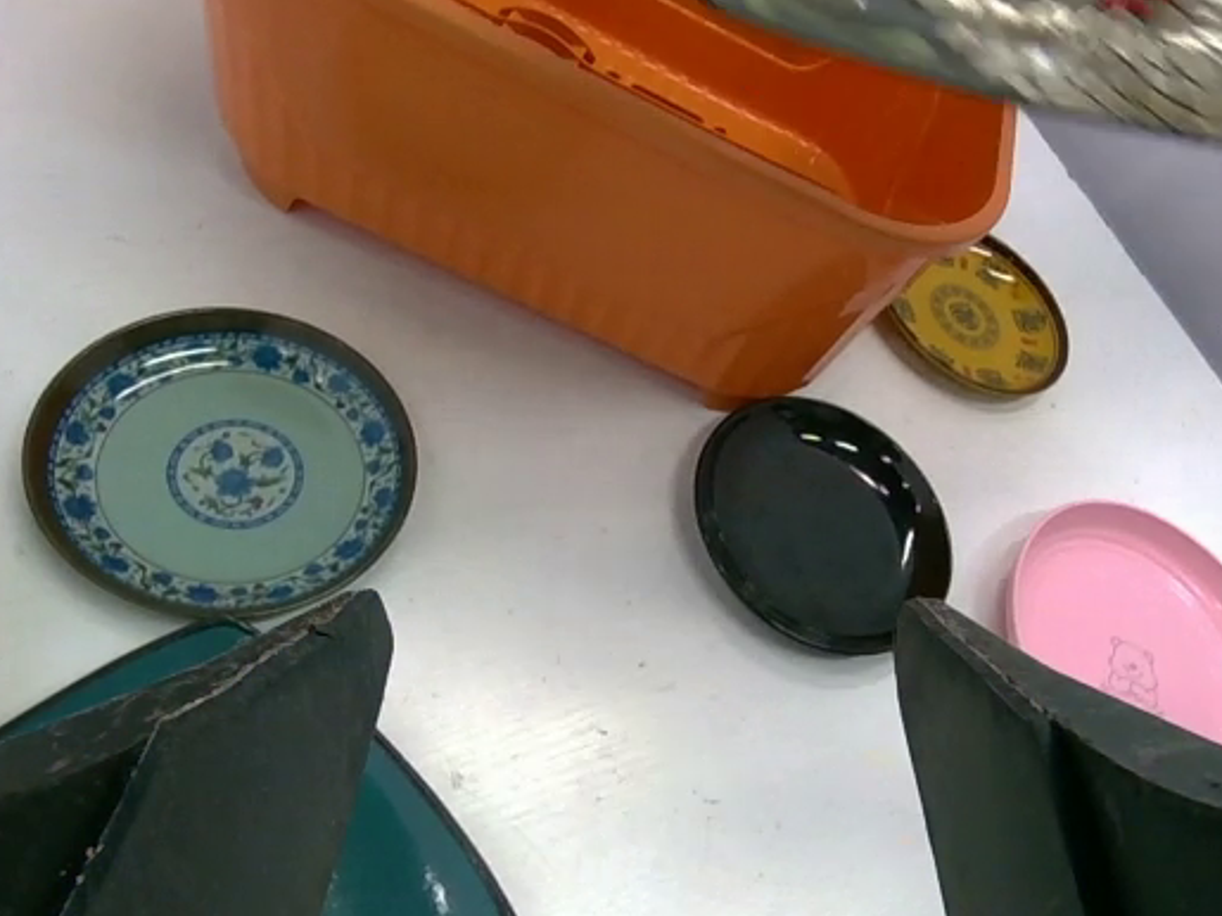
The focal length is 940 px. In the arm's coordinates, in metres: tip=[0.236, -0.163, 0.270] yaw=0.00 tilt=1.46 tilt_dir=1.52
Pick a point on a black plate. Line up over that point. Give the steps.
Black plate: pixel (822, 520)
Going straight down, the gripper lands at: (415, 880)
Gap right in the image ≈ 0.186 m
Gap up in the image ≈ 0.197 m
Image right, in the arm's axes = (cos(yaw), sin(yaw)) = (cos(0.00), sin(0.00)) = (1.000, 0.000)
Image up, in the arm's axes = (-sin(yaw), cos(yaw)) = (0.000, 1.000)
Move = gap right × image right + gap up × image up = 0.186 × (1.000, 0.000) + 0.197 × (0.000, 1.000) = (0.186, 0.197) m
Target = tip + move = (0.236, -0.163) + (0.186, 0.197) = (0.422, 0.034) m
Distance to move = √(0.186² + 0.197²) = 0.271 m
Already lined up (within 0.02 m)? 0.271 ≥ 0.02, so no
